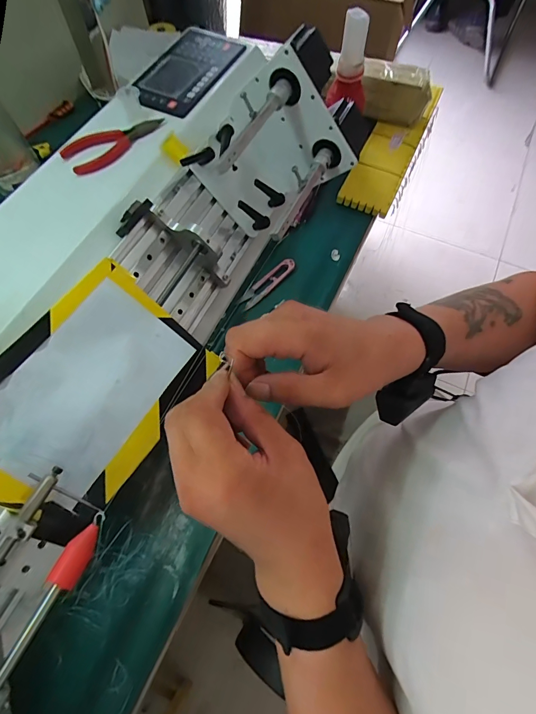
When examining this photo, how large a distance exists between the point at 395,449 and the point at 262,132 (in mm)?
403

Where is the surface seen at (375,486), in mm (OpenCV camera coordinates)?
(108, 131, 372)

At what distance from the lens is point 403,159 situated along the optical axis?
61.5 centimetres

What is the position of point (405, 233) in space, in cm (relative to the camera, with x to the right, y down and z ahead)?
(57.0, -51.3, 153.3)

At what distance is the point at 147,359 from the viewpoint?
1.160ft

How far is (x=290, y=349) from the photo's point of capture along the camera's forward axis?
0.26 meters

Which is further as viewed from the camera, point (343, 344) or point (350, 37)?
point (350, 37)

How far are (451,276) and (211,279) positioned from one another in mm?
1537

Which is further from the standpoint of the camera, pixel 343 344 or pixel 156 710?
pixel 156 710

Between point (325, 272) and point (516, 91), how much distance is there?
226.7 cm

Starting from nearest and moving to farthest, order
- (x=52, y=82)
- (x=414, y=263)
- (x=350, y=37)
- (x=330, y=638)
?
(x=330, y=638) → (x=350, y=37) → (x=52, y=82) → (x=414, y=263)

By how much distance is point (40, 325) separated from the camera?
0.32 meters

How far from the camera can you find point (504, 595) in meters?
0.20

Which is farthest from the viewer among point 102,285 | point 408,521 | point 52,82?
point 52,82

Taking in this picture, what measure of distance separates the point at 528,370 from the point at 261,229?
1.110 ft

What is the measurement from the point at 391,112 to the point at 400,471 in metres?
0.60

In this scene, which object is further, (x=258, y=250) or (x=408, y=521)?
(x=258, y=250)

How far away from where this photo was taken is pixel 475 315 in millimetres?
354

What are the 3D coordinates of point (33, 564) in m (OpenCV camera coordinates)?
(-0.196, 0.174, 0.308)

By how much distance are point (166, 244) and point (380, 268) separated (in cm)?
130.6

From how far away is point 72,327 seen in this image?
1.070 ft

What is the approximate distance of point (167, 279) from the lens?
43.6cm

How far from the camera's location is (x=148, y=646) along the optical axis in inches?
13.54
